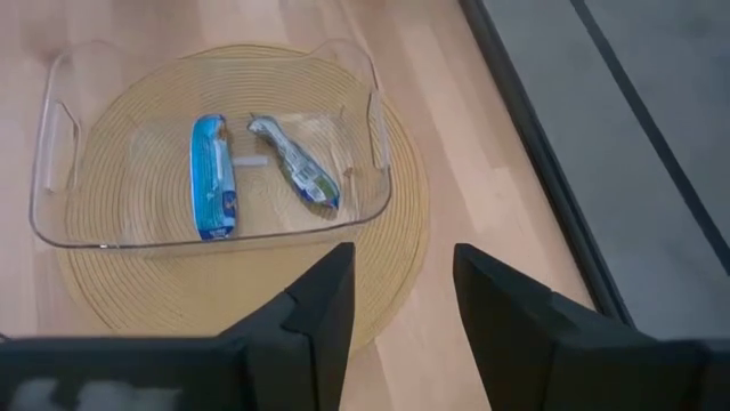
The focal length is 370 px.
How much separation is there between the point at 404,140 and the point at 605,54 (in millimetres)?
1863

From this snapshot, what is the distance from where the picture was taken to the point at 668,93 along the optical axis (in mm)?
1744

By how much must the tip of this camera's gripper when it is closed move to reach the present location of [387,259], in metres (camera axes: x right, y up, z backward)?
(0.013, -0.038, -0.268)

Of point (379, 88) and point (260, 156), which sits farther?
point (379, 88)

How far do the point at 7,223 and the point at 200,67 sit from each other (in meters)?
0.236

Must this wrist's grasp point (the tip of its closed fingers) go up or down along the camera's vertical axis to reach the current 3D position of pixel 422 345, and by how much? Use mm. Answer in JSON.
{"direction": "down", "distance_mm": 119}

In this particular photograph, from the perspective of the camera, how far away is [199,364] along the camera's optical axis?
0.034 m

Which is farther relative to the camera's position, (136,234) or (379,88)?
(379,88)

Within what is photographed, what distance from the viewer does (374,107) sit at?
430 mm

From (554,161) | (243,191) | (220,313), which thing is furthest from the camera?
(554,161)

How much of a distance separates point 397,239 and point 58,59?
41.0cm

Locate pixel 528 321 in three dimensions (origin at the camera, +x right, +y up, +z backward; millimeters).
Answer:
(29, -21, -66)

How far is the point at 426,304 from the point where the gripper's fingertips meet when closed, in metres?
0.280

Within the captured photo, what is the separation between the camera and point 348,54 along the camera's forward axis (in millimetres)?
449

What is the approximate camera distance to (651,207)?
60.58 inches

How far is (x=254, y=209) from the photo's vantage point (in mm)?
373

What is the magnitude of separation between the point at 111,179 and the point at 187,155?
7.5 centimetres

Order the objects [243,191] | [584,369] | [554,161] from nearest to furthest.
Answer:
[584,369] < [243,191] < [554,161]

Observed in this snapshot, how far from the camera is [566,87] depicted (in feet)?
5.462

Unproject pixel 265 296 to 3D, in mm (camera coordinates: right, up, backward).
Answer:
(-94, -88, -349)

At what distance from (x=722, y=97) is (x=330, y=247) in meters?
2.339

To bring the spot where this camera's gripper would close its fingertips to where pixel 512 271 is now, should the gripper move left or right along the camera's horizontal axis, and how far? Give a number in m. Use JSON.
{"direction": "right", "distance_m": 0.024}

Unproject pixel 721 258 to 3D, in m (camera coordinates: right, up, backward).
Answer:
(1.481, -0.227, -1.512)

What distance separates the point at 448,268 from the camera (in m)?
0.386

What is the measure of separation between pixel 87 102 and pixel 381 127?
1.029 feet

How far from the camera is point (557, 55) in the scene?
1.714 m

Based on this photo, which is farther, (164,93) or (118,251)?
(164,93)
